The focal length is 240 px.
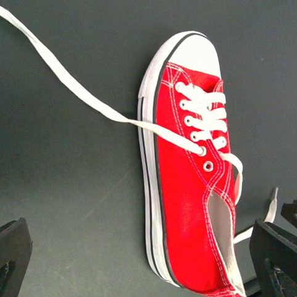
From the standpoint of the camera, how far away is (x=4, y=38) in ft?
0.599

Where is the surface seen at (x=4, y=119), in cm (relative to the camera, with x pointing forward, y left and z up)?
(17.6, 10.7, 2.1)

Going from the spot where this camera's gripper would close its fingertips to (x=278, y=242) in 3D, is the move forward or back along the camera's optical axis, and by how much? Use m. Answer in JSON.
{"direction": "back", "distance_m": 0.018}

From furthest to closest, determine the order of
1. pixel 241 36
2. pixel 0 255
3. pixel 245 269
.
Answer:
pixel 241 36 → pixel 245 269 → pixel 0 255

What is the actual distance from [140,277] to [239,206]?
16.1 cm

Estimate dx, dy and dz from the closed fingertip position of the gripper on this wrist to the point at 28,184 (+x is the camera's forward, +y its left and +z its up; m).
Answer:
(0.084, 0.088, 0.007)

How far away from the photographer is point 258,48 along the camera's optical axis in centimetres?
39.2

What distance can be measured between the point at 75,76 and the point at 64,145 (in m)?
0.063

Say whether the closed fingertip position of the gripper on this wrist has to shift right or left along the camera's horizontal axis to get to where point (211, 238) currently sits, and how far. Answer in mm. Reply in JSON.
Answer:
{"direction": "right", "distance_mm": 56}

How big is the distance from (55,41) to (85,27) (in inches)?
1.35

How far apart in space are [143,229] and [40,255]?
0.093 meters

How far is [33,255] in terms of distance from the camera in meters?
0.175

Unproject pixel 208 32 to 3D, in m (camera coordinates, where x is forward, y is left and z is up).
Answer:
(0.325, -0.079, 0.154)

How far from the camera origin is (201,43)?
248mm

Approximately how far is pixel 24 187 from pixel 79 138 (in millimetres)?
59

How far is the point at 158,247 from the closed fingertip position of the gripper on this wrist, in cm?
12.8

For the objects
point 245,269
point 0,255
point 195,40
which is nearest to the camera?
point 0,255

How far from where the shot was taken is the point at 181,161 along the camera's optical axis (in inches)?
8.73

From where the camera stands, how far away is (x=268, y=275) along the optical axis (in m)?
0.083

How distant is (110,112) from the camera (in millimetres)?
224

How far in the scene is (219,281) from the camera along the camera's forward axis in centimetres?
19.0

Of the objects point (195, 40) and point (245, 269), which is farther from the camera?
point (245, 269)

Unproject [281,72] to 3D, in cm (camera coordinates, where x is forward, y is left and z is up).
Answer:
(42.4, -22.8, 13.0)

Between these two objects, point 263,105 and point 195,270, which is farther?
point 263,105

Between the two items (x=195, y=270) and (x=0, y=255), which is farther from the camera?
(x=195, y=270)

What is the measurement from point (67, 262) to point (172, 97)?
0.168 meters

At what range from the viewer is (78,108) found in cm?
21.0
